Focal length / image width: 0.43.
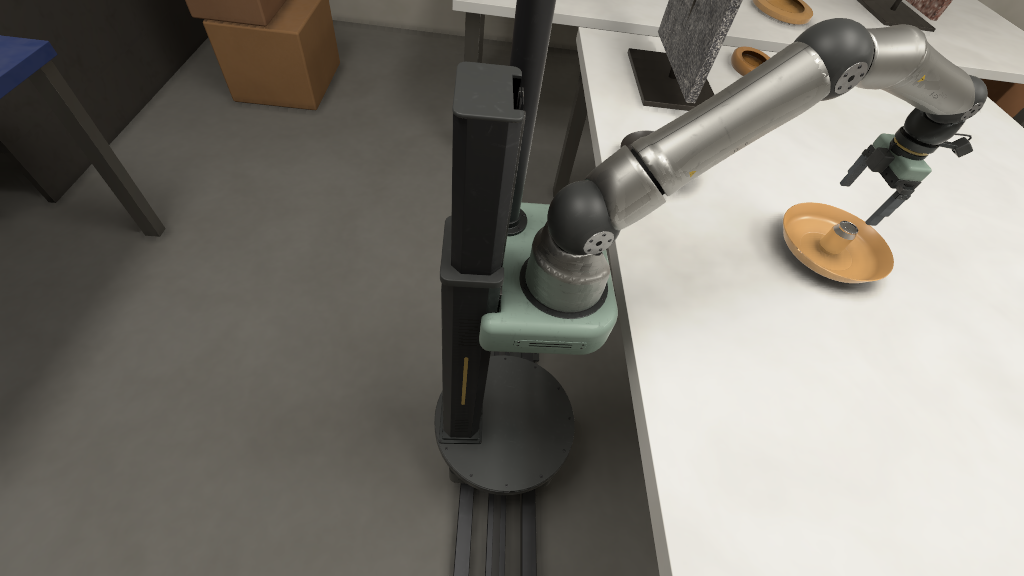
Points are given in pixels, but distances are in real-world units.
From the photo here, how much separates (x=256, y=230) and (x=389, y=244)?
571mm

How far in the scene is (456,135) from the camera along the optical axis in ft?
1.780

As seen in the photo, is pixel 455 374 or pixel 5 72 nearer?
pixel 455 374

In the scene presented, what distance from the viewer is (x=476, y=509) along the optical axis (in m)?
1.413

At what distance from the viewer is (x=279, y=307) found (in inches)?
69.62

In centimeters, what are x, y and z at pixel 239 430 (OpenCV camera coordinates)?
(-87.8, 45.9, 147.5)

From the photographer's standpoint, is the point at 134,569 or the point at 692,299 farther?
the point at 134,569

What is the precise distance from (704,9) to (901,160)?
0.768 meters

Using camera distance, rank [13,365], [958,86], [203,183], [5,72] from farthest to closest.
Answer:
[203,183] → [13,365] → [5,72] → [958,86]

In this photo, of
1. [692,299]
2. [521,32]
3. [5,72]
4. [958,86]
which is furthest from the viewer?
[5,72]

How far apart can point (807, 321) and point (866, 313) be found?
0.160 metres

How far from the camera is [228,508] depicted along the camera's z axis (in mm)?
1339

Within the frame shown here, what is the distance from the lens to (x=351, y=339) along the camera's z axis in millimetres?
1720

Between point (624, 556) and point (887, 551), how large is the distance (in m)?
0.803

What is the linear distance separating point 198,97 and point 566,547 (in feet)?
9.382

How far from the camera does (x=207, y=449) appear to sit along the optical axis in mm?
1430

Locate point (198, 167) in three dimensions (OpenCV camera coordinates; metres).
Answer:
(-1.494, -0.574, 2.183)

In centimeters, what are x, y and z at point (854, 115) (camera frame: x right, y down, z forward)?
(119.9, -60.4, 160.3)

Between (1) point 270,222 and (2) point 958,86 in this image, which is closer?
(2) point 958,86

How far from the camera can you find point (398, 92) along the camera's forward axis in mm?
2768

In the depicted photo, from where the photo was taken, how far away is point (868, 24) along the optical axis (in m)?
2.172

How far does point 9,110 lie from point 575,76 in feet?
9.294

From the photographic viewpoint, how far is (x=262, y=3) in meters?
2.163
